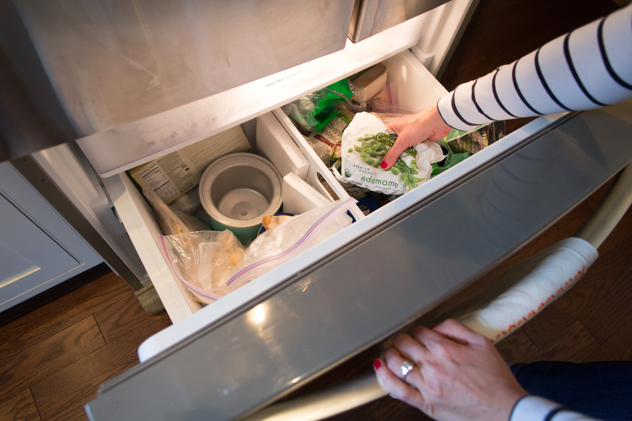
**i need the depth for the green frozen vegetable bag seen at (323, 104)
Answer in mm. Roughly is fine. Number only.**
803

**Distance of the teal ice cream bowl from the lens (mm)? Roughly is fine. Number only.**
964

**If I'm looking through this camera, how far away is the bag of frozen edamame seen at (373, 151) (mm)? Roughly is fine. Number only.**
723

